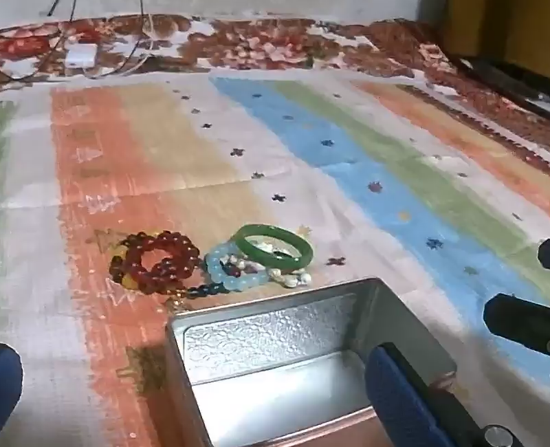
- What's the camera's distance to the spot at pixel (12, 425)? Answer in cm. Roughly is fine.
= 20
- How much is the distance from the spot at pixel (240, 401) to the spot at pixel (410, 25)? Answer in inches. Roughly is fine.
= 54
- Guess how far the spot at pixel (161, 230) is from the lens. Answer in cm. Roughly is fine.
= 40
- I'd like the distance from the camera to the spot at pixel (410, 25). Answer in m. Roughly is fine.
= 1.27
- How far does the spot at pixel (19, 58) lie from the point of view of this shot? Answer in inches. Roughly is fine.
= 32
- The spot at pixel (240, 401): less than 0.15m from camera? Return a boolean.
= False
